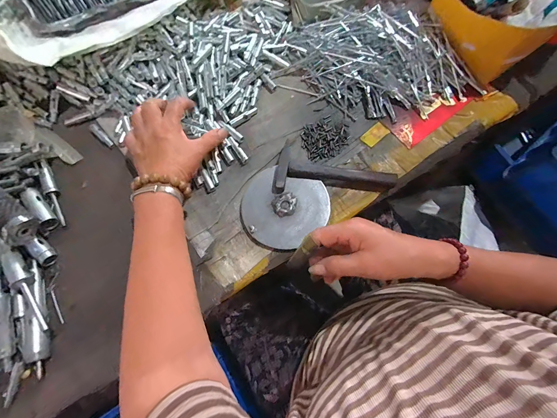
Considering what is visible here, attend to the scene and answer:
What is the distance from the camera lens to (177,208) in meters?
0.346

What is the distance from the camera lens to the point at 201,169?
17.00 inches

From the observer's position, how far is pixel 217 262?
1.295 ft

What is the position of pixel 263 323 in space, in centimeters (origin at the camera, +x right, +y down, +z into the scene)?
(-2.7, 21.5, 52.5)

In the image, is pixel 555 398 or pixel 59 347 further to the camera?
pixel 59 347

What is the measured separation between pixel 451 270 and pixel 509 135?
1048mm

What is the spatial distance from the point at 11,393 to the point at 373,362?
1.497 feet

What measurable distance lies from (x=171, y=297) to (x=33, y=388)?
257mm

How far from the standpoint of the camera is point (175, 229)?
1.111 ft

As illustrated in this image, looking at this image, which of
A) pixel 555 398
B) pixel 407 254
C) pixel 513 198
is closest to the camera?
pixel 555 398

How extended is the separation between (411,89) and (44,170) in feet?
1.953

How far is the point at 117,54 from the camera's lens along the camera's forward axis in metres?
0.467

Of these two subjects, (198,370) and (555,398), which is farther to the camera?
(198,370)

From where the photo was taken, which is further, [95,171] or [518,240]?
[518,240]

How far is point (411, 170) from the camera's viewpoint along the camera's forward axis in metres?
0.429

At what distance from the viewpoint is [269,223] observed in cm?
40.1

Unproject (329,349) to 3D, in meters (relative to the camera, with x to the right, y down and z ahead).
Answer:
(0.080, 0.219, 0.436)

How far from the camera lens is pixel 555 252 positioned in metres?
0.778

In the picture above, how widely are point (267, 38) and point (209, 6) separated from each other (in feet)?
0.471

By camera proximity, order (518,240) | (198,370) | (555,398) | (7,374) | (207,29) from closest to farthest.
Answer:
(555,398), (198,370), (7,374), (207,29), (518,240)

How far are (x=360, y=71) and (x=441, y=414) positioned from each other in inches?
17.47

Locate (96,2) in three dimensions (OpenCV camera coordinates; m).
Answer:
(-0.309, -0.352, 0.477)

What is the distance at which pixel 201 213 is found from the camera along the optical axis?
0.423 meters
